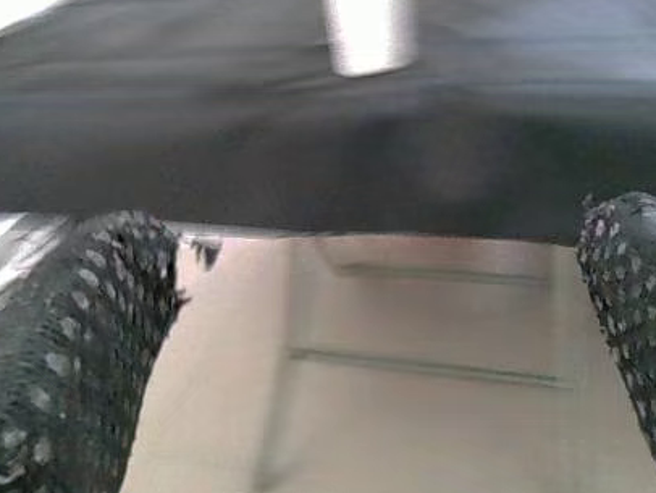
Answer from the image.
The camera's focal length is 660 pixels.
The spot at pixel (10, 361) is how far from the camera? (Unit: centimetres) 6.2 cm
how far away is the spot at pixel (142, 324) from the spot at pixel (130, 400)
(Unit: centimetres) 1.0 cm
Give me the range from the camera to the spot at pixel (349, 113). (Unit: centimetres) 36.3 cm
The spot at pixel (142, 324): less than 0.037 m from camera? No
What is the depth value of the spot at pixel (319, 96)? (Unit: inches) 14.8 in
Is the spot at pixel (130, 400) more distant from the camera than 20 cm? No
